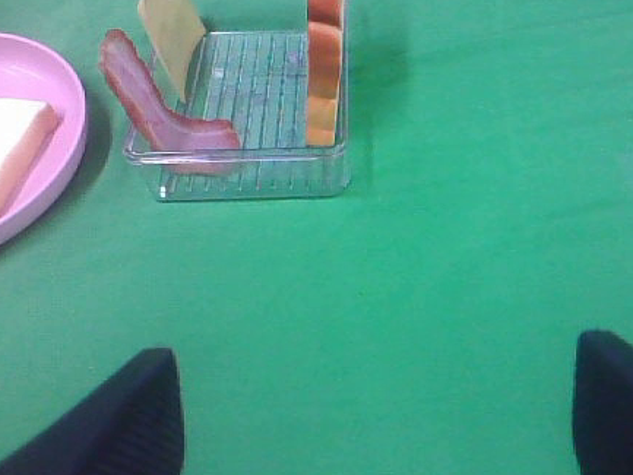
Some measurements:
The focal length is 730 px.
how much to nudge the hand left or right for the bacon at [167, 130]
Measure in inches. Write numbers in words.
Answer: Left by five inches.
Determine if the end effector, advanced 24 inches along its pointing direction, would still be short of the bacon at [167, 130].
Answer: Nope.
